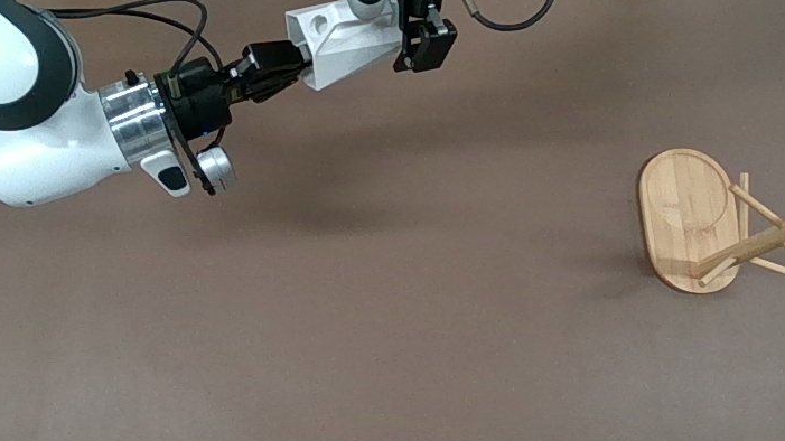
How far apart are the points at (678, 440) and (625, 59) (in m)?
0.58
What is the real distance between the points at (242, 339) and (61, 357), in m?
0.26
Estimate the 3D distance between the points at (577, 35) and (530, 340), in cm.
50.7
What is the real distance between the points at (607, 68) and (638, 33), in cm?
9.1
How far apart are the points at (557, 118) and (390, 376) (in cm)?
47.7
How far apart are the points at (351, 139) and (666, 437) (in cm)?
61.1
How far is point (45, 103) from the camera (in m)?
0.60
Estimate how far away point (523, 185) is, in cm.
111.9
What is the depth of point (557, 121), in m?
1.16
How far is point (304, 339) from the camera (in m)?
1.05
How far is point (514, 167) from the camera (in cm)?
113.0
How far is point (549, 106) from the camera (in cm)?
116.7
